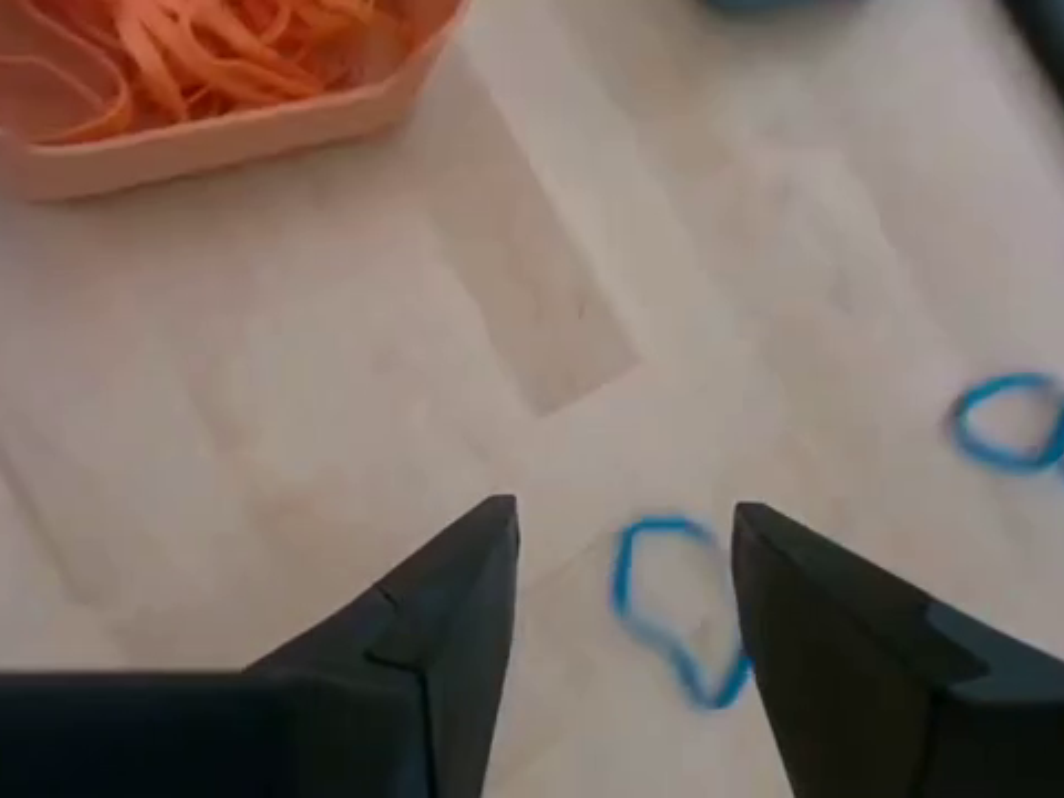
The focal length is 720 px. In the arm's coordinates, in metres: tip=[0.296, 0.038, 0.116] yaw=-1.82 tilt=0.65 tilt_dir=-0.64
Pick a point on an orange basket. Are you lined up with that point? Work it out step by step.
Orange basket: at (32, 98)
Where the gripper would land, going straight down: (486, 551)
Offset right in the picture: about -0.141 m
Offset up in the picture: about 0.129 m
Picture right, in the arm's axes = (cos(yaw), sin(yaw)) = (cos(-1.82), sin(-1.82)) = (-0.247, -0.969)
Picture up, in the arm's axes = (-sin(yaw), cos(yaw)) = (0.969, -0.247)
Move = offset right * picture right + offset up * picture up = -0.141 * (-0.247, -0.969) + 0.129 * (0.969, -0.247) = (0.160, 0.105) m
Goal = tip + move = (0.296, 0.038) + (0.160, 0.105) = (0.456, 0.143) m
Length of the move = sqrt(0.160^2 + 0.105^2) = 0.191 m
Lined up (within 0.02 m)? 0.191 >= 0.02, so no
